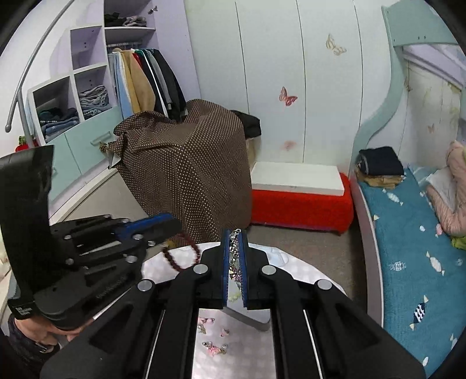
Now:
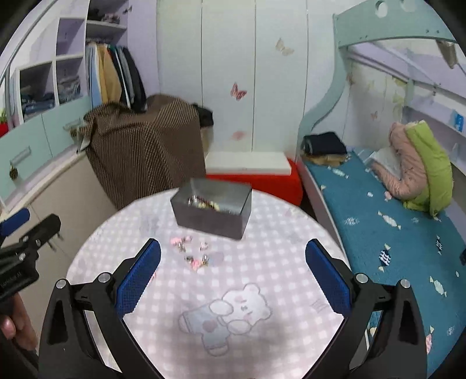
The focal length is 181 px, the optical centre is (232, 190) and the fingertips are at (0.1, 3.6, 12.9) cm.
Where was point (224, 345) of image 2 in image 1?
out of view
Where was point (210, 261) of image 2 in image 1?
[228, 350]
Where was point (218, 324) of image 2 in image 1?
out of view
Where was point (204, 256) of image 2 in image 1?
[223, 345]
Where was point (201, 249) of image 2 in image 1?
[222, 336]
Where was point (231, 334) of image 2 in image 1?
out of view
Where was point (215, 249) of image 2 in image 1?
[237, 338]
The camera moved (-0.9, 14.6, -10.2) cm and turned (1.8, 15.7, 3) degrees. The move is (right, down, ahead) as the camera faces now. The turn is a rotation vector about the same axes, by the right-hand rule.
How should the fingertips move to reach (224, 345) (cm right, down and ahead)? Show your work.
Same point in image 1: out of view, so can't triangulate
Depth ≈ 17.3 cm
Right of the camera ≈ -1.1 cm
Down from the camera ≈ 20.6 cm
From the fingertips = (right, down, depth) - fingertips = (-1.1, 20.6, 17.3) - (0.1, 3.6, 12.9) = (-1.2, 17.0, 4.4) cm
Between the fingers? no
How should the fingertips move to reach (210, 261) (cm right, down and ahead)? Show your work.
Same point in image 1: (228, 350)
Lens distortion: too large to triangulate
Depth ≈ 29.4 cm
Right of the camera ≈ -3.9 cm
Down from the camera ≈ 12.4 cm
From the fingertips = (right, down, depth) - fingertips = (-3.9, 12.4, 29.4) - (0.1, 3.6, 12.9) = (-4.0, 8.8, 16.5) cm
Between the fingers? no
